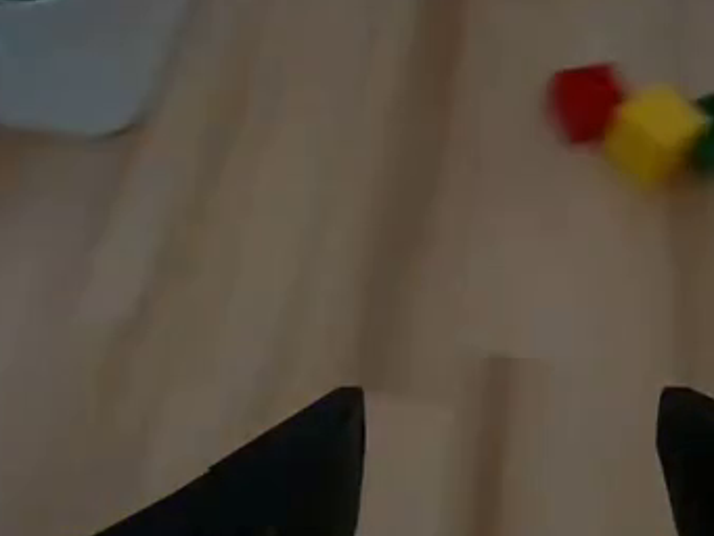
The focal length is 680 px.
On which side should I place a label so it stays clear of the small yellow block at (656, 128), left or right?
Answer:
left
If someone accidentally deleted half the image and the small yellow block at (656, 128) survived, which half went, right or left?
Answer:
left
